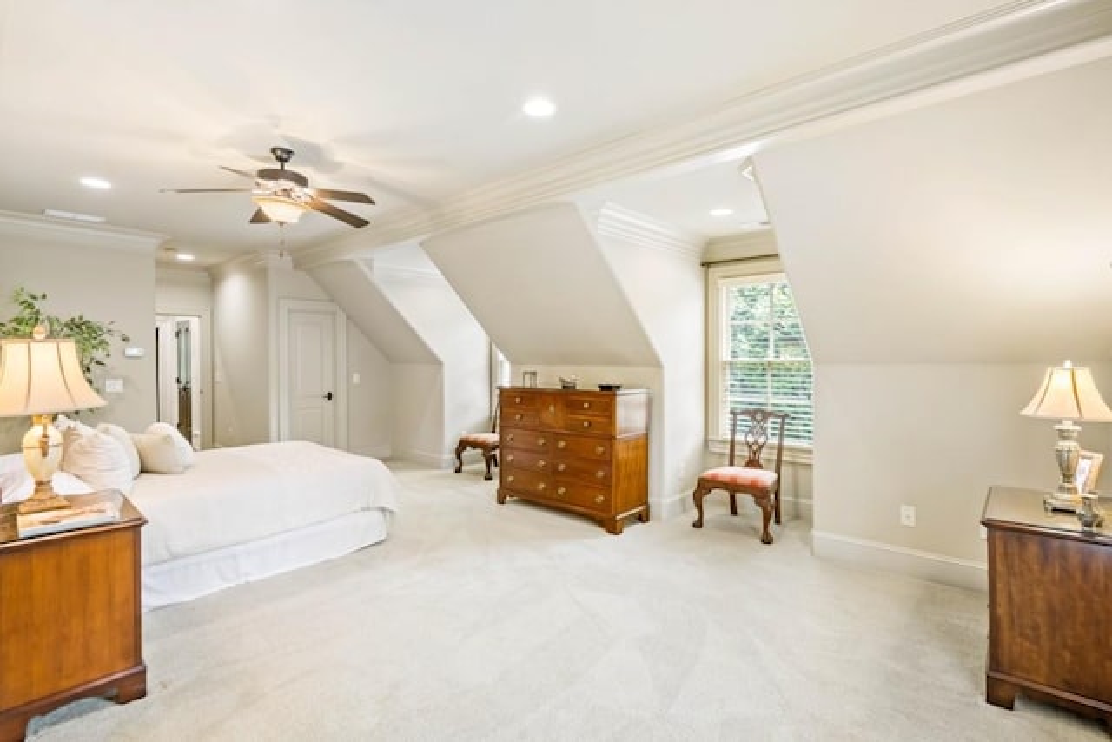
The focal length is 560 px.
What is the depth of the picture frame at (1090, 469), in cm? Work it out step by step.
Endpoints: (1093, 451), (1082, 493)
Real size ≈ 19.0 cm
Apparent size = √((1093 - 1082)² + (493 - 451)²) = 43 px
Depth = focal length × real size / apparent size = 560 × 19.0 / 43 = 247.4 cm
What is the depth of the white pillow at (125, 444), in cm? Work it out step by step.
Endpoints: (101, 422), (140, 473)
Real size ≈ 39.7 cm
Apparent size = √((140 - 101)² + (473 - 422)²) = 64 px
Depth = focal length × real size / apparent size = 560 × 39.7 / 64 = 347.4 cm
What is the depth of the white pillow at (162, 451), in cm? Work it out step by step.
Endpoints: (137, 450), (185, 450)
Real size ≈ 31.1 cm
Apparent size = 185 - 137 = 48 px
Depth = focal length × real size / apparent size = 560 × 31.1 / 48 = 362.8 cm
